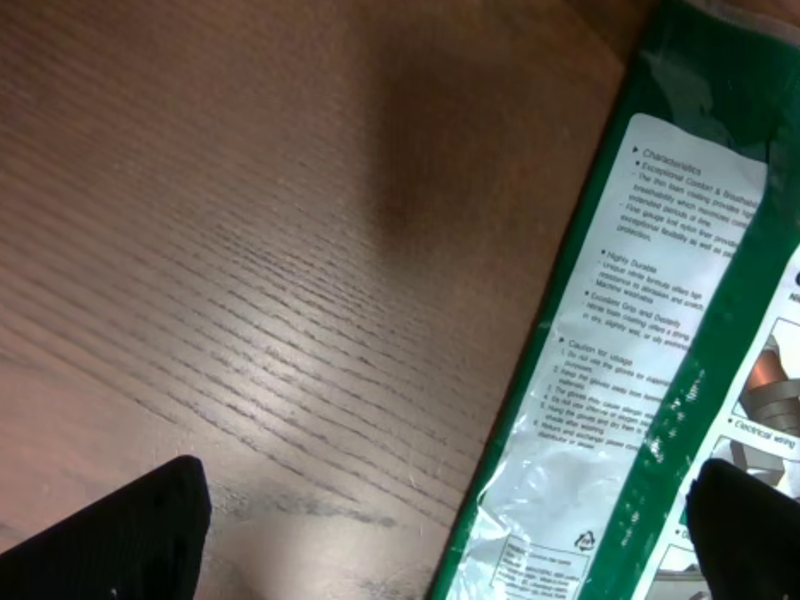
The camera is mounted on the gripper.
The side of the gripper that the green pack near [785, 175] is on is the right.
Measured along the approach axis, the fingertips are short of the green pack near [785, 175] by 116mm.
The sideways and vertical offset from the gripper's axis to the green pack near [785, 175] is 117mm to the right and 25mm up.
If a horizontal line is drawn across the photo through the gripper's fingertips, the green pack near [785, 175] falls above it.
